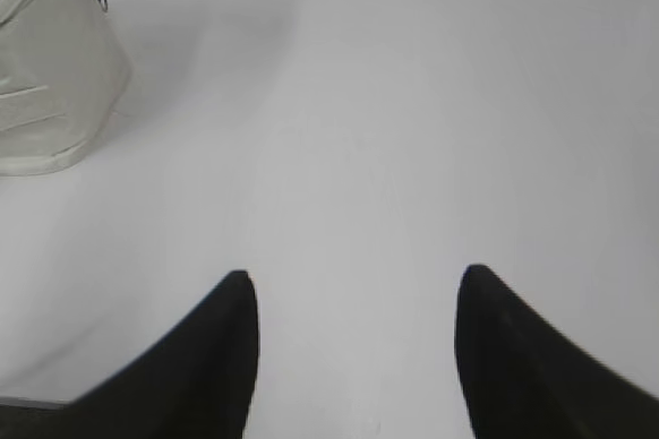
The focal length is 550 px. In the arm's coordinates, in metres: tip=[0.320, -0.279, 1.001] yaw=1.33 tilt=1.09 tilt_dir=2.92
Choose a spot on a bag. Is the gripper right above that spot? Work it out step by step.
Bag: pixel (51, 72)
Going straight down, the gripper lands: below the image
Offset right in the image ~ -0.188 m
Offset up in the image ~ 0.221 m
Image right, in the arm's axes = (cos(yaw), sin(yaw)) = (cos(1.33), sin(1.33)) = (0.238, 0.971)
Image up, in the arm's axes = (-sin(yaw), cos(yaw)) = (-0.971, 0.238)
Move = offset right * image right + offset up * image up = -0.188 * (0.238, 0.971) + 0.221 * (-0.971, 0.238) = (-0.259, -0.130) m
New position = tip + move = (0.320, -0.279) + (-0.259, -0.130) = (0.061, -0.409) m
Length of the move = sqrt((-0.259)**2 + (-0.130)**2) = 0.290 m
Lined up (within 0.02 m)? 0.290 >= 0.02, so no
